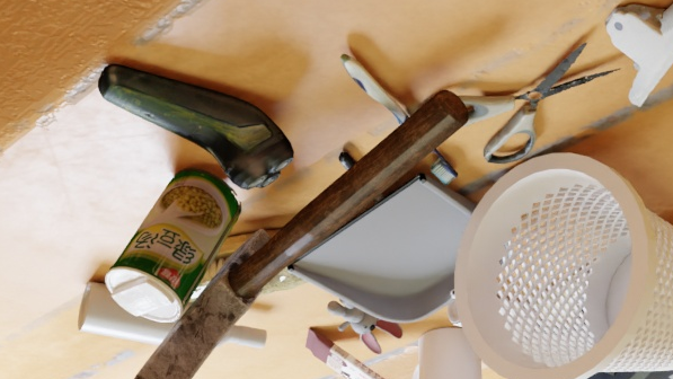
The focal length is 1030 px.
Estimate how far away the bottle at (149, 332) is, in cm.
110.5
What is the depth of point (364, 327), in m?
1.126
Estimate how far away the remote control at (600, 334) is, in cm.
106.6
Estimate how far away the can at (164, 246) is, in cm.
86.4
